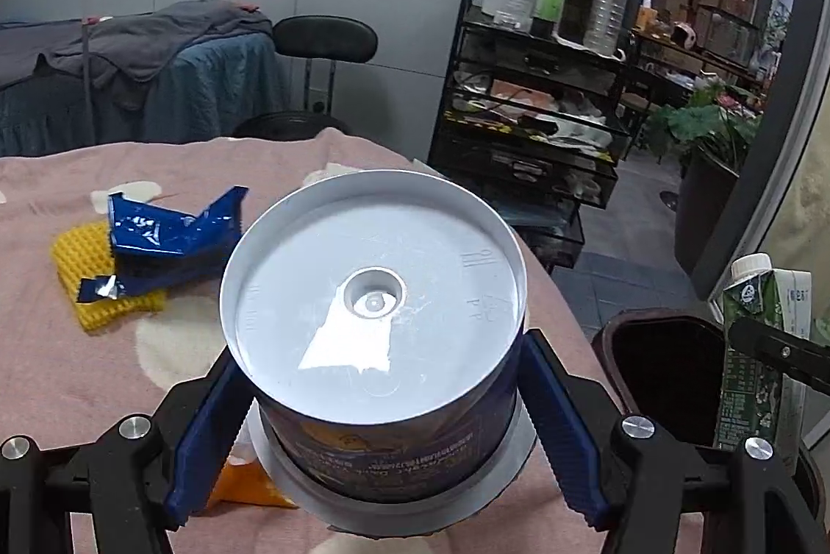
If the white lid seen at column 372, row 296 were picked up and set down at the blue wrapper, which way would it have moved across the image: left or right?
Left.
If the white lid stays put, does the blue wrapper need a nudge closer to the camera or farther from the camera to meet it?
Closer.
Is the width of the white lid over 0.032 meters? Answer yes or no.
Yes.
